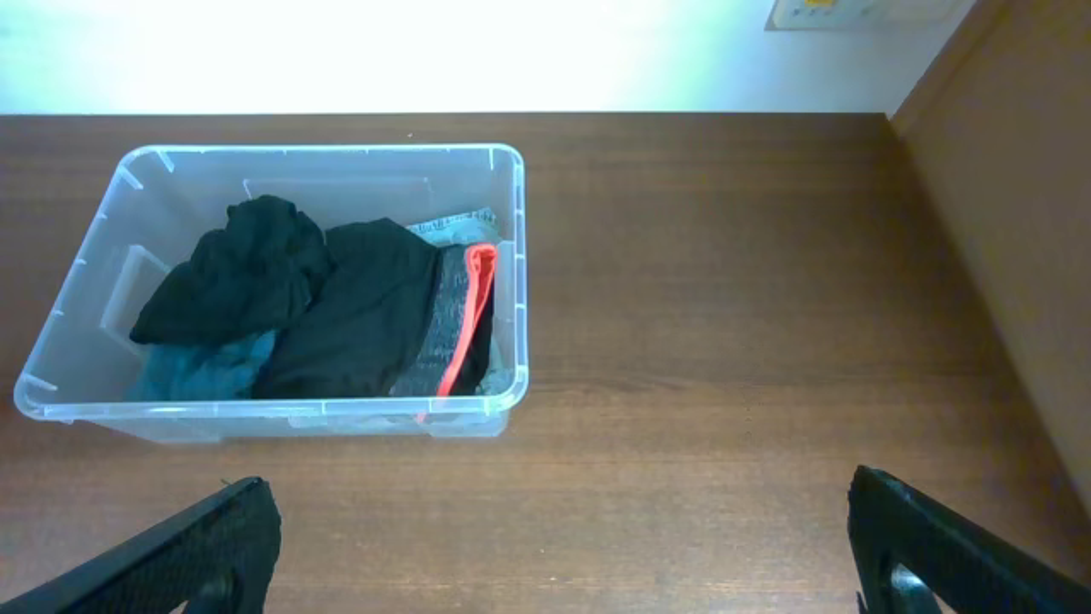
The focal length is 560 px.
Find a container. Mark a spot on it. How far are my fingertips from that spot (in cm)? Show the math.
Where the fingertips would meet: pixel (539, 508), depth ≈ 9.5 cm
Container: pixel (411, 185), depth ≈ 58.3 cm
Ahead = object depth - fingertip depth = 58.3 - 9.5 = 48.8 cm
Right of the fingertips ≈ -13.6 cm
Down from the fingertips ≈ -16.1 cm
Total distance = √(ahead² + right² + down²) = √(48.8² + (-13.6)² + (-16.1)²) = 53.2 cm
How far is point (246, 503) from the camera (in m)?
0.084
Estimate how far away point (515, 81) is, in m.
0.745
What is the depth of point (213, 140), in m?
0.738
